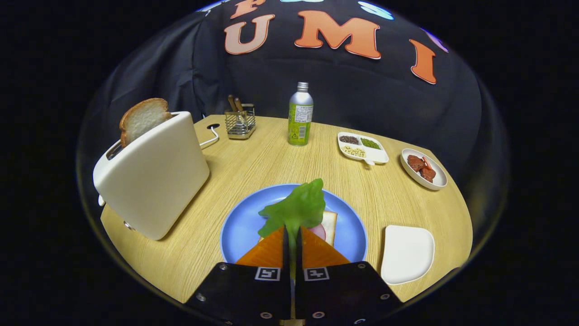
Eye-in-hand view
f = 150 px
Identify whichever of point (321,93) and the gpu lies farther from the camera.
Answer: not visible
Point (388,167) to point (307,107), how far?
Answer: 29.8 centimeters
At which pixel can you see the green-labelled bottle, and how far away, in centimeters?
Answer: (300,115), 35.5 centimeters
Find a round wooden table. Give the pixel, then the depth in centimeters.
Answer: (253,158), 36.4 centimeters
For this photo, is point (222,80) or point (271,265) closer to the camera?
Answer: point (271,265)
Give a pixel on the blue plate, and its distance along the optical axis in centimeters.
Answer: (242,222), 19.5 centimeters
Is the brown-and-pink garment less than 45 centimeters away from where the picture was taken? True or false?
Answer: not in frame
